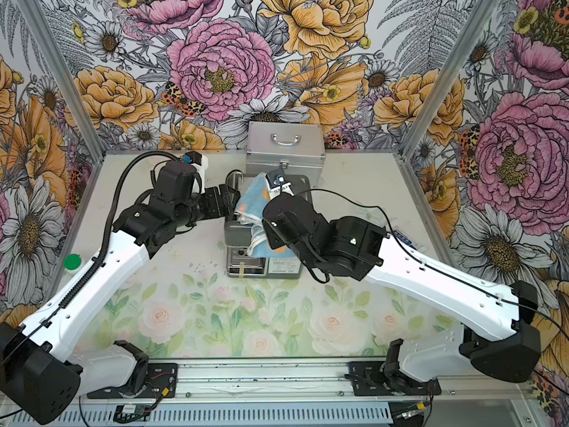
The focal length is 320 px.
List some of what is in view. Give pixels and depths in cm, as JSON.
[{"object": "aluminium front rail", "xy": [226, 384], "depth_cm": 76.5}, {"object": "silver aluminium case", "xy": [290, 148], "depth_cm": 104.3}]
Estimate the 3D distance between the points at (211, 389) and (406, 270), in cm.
56.0
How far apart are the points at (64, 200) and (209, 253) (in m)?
0.507
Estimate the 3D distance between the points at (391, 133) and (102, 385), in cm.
117.7
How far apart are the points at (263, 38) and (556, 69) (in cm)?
68.0
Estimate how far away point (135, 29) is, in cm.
91.7
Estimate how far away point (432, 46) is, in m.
0.958
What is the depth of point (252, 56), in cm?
98.1
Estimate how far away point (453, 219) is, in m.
1.015
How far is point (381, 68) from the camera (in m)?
1.015
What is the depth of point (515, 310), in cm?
40.7
